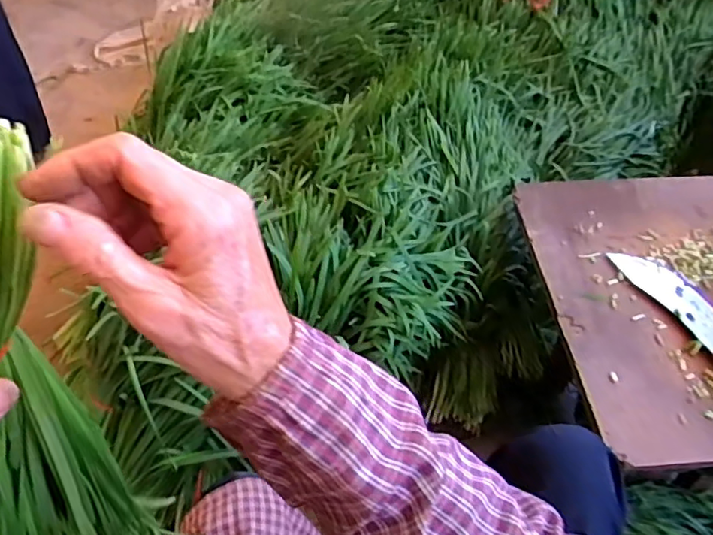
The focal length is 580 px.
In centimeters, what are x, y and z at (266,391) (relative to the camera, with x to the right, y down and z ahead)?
(-3.9, 5.4, 24.8)

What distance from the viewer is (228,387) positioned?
247mm

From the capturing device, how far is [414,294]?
758 millimetres

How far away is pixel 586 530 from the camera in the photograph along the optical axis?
1.642ft

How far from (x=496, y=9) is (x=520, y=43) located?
0.103 meters

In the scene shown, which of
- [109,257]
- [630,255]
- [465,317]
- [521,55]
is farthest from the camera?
[521,55]

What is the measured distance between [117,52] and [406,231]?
4.386ft

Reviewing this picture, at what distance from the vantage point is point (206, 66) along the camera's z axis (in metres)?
1.043

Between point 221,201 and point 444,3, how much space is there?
3.451 ft

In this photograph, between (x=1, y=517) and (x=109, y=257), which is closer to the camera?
(x=109, y=257)

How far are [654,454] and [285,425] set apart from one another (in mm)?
499

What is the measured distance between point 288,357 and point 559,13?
1155 mm

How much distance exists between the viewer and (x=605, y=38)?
1.221 m

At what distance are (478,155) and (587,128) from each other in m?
0.346

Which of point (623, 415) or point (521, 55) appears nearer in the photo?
point (623, 415)

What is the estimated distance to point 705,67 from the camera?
127.3cm

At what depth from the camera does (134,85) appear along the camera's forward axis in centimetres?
160.6

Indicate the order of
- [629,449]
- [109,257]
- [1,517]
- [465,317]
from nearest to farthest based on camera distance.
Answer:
[109,257] < [1,517] < [629,449] < [465,317]

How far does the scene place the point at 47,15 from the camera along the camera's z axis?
1.834 m

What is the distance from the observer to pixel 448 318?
80.8cm

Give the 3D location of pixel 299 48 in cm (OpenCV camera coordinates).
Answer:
(-10.9, -41.4, 111.6)

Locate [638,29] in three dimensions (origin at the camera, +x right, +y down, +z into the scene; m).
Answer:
(0.604, -0.508, 1.278)

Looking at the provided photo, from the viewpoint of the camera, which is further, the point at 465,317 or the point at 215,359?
the point at 465,317
